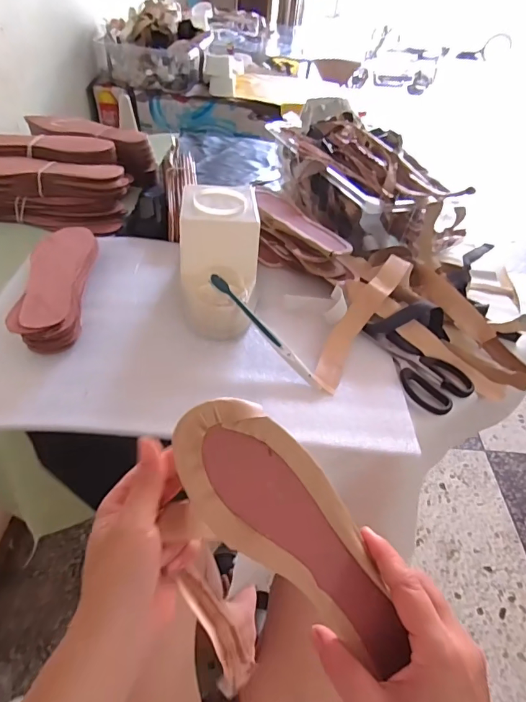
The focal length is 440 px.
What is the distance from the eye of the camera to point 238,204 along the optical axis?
1.829 ft

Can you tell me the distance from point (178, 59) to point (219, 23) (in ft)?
3.66

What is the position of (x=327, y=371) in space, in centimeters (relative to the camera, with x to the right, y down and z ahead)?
(7.4, 2.4, 50.1)

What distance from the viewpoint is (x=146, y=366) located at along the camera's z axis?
0.47 m

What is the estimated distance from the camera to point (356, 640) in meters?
0.27

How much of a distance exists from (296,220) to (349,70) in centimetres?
181.5

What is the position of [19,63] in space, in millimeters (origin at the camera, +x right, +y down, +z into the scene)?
(-484, -572, 873)

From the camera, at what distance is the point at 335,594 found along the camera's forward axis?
0.27 meters

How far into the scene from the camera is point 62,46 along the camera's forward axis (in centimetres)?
101.3

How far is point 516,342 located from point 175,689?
1.942 ft

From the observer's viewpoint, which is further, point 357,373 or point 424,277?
point 424,277

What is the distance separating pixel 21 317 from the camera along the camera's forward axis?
47.2cm

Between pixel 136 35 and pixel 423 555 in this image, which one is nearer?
pixel 423 555

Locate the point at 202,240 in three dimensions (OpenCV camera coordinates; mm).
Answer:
(-73, -134, 531)

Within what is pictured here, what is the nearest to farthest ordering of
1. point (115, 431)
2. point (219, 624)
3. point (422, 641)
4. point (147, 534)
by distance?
1. point (422, 641)
2. point (147, 534)
3. point (219, 624)
4. point (115, 431)

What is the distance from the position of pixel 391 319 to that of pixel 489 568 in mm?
834

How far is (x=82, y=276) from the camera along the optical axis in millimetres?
557

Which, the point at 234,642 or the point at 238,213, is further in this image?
the point at 238,213

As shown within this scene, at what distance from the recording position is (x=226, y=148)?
1.06 meters

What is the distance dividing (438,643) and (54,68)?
1.24m

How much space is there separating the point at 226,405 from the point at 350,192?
48.5 centimetres

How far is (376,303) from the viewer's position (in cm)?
54.3

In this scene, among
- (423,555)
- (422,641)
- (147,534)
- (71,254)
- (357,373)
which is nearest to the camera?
(422,641)
